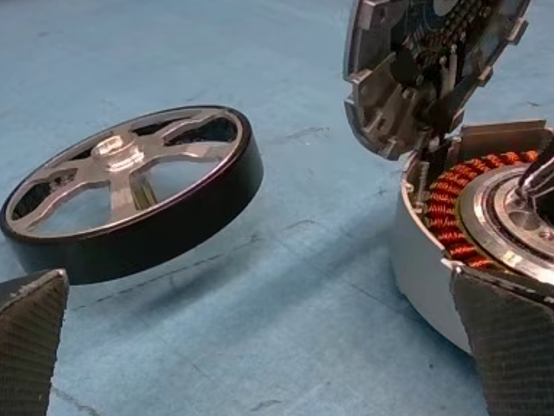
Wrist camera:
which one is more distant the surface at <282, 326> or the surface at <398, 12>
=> The surface at <282, 326> is farther.
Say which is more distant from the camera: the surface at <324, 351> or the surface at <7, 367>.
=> I'd go with the surface at <324, 351>.
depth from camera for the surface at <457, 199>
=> The depth is 0.166 m.
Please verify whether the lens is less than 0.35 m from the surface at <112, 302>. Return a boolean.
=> True
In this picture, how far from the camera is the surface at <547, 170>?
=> Looks like 0.160 m.
